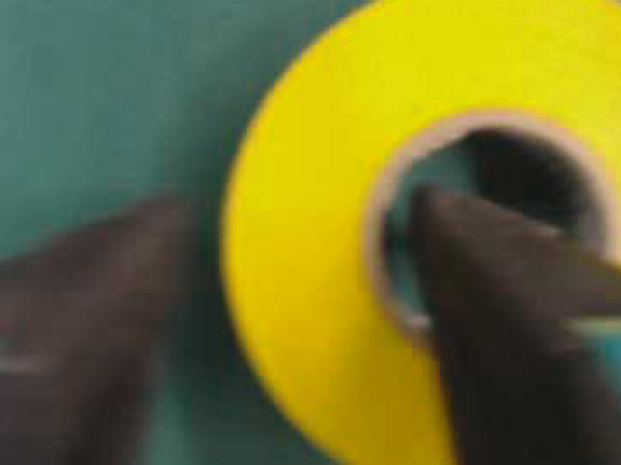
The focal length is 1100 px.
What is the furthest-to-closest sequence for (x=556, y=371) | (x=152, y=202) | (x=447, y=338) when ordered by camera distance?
(x=152, y=202)
(x=447, y=338)
(x=556, y=371)

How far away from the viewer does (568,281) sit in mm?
118

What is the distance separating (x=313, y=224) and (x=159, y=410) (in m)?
0.04

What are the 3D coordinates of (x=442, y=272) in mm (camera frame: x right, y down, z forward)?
(17, 5, 140)

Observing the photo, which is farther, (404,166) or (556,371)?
(404,166)

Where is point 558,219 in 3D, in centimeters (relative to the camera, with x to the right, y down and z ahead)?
(3.8, -0.2, 17.1)

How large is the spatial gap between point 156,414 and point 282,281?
35 mm

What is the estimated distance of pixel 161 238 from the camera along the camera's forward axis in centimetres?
15.4

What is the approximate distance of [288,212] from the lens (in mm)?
152

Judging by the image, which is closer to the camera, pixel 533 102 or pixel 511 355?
pixel 511 355

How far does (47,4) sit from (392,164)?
0.06m

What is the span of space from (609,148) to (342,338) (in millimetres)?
45

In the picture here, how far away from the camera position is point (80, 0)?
0.17 m

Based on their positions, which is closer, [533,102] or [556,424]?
[556,424]

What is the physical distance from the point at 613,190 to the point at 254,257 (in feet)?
0.17

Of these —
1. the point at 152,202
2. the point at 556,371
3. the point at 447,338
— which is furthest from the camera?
the point at 152,202

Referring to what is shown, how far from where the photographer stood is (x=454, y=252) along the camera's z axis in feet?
0.44

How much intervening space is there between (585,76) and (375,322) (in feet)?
0.15

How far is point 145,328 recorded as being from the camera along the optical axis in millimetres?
151

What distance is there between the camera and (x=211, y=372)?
17.2cm

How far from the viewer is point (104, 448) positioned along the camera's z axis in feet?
0.43

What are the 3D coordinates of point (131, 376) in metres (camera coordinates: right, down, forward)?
(-0.023, 0.019, 0.144)

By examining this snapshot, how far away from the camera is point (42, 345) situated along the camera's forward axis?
0.11 m
